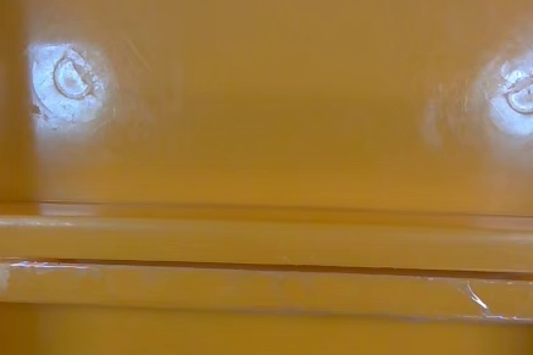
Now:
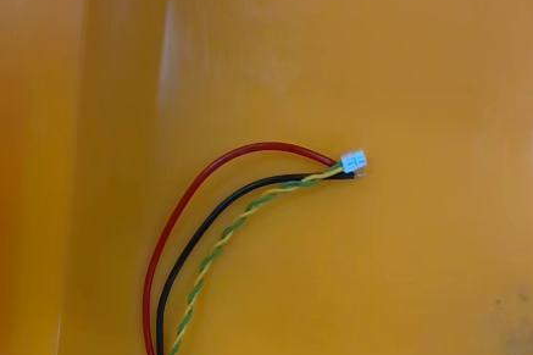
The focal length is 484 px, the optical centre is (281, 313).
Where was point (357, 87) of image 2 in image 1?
out of view
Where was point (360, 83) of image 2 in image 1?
out of view
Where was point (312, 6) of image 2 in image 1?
out of view
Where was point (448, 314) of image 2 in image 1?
out of view
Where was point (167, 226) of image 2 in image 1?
out of view
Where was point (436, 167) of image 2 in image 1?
out of view
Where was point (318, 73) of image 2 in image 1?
out of view
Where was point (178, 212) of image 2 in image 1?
out of view
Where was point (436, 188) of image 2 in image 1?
out of view
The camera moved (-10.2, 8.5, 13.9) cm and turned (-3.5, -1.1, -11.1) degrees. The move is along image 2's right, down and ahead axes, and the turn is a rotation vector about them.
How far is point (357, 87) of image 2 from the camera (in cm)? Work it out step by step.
Same point in image 1: out of view, so can't triangulate
Depth ≈ 11.9 cm
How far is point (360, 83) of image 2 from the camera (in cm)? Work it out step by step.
Same point in image 1: out of view, so can't triangulate
Depth ≈ 11.9 cm
